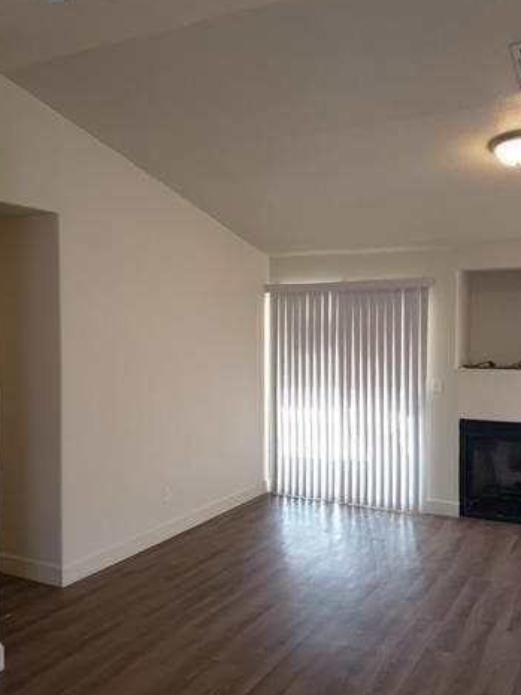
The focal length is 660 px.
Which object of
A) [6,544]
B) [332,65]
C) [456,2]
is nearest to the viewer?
[456,2]

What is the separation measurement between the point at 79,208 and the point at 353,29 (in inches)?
79.4

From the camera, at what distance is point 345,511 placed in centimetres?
575

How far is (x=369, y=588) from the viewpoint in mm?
4004

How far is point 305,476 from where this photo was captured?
20.5 ft

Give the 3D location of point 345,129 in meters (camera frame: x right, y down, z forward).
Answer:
(0.49, -1.27, 3.87)

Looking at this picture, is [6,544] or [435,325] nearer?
[6,544]

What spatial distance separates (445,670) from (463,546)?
6.22ft

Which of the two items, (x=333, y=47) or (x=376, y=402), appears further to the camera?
(x=376, y=402)

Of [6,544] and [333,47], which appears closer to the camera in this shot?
[333,47]

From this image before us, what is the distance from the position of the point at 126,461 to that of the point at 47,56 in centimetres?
257

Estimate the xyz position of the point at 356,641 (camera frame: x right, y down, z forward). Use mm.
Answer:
(479, 1476, 3303)

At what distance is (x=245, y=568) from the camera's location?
4.33 metres

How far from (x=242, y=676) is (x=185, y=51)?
2942mm

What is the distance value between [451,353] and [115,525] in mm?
3087

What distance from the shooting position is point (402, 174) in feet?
14.4

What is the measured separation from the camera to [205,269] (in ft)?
17.8

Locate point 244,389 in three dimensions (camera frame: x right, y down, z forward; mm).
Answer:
(-151, 384, 6040)

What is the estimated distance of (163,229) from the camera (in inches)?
193

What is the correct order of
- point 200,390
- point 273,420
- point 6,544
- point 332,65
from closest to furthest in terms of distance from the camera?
point 332,65
point 6,544
point 200,390
point 273,420

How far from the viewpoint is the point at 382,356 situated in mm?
5832

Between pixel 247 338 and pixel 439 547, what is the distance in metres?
2.46

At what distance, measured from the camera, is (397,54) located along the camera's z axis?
3.13m
